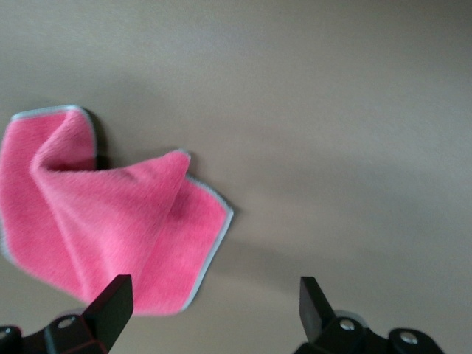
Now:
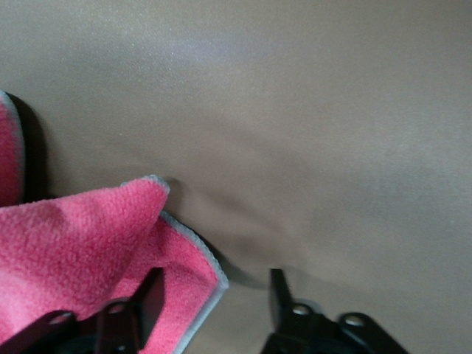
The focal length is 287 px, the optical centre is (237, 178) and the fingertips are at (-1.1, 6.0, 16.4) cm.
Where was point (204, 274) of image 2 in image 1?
[217, 212]
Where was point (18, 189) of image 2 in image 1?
[94, 165]
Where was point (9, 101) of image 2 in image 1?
[85, 111]
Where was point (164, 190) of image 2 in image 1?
[188, 158]
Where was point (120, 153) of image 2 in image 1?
[156, 138]
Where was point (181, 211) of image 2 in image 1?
[198, 172]
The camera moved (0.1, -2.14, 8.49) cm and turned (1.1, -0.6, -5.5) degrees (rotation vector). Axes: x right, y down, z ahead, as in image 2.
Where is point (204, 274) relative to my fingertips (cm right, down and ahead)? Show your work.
In image 1: (217, 212)
Lens distortion: small
Without the rotation = (217, 212) rotated by (-1.1, 0.6, 5.5) degrees = (217, 216)
Disparity in y = 216 - 274 = -58 px
Pixels from centre = 216 - 178 = 38 px
Depth = (focal length · move down - pixels from centre · move ahead) / disparity = (287 · (-2.14) - 38 · 8.49) / (-58) = (-614.18 - 322.62) / (-58) = -936.8 / (-58) = 16.2 cm
Right of the camera = (x - centre x) · depth / focal length = (204 - 237) · 16.2 / 287 = -1.9 cm
Down from the camera = (y - centre y) · depth / focal length = (274 - 178) · 16.2 / 287 = 5.4 cm
Offset = (right, down, depth) - fingertips = (-1.9, 5.4, 16.2) - (-1.1, 6.0, 16.4) = (-0.8, -0.6, -0.2) cm
Would closing now pinch that exact spot? yes
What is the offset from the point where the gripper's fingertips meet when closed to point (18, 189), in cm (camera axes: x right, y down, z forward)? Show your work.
In image 1: (94, 165)
Lens distortion: small
Without the rotation = (94, 165) rotated by (-1.1, 0.6, 5.5) degrees = (100, 157)
Disparity in x = 100 - 18 = 82 px
Pixels from centre = 100 - 237 = -137 px
Depth = (focal length · move right - pixels from centre · move ahead) / disparity = (287 · 0.1 - (-137) · 8.49) / 82 = (28.7 - (-1163.13)) / 82 = 1191.83 / 82 = 14.5 cm
Right of the camera ≈ -11.3 cm
Down from the camera ≈ 0.6 cm
Offset = (right, down, depth) - fingertips = (-11.3, 0.6, 14.5) - (-1.1, 6.0, 16.4) = (-10.2, -5.4, -1.9) cm
Would closing now pinch that exact spot? no
